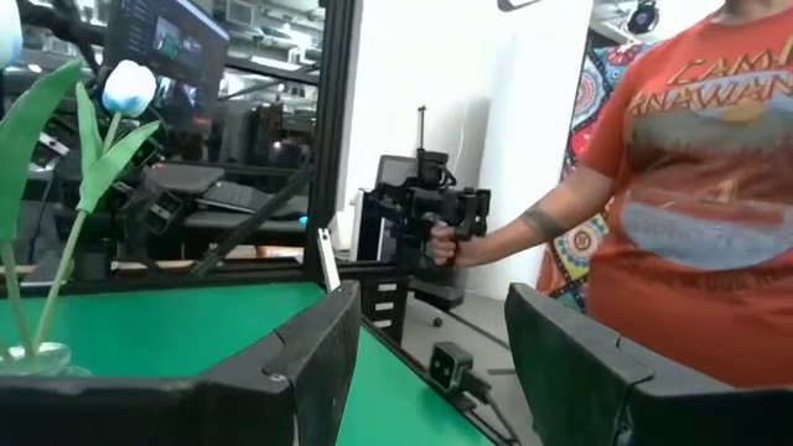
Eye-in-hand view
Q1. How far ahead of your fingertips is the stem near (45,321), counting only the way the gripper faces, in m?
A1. 0.139 m

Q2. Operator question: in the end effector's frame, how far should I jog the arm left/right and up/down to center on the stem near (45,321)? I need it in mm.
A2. Left 257 mm, down 100 mm

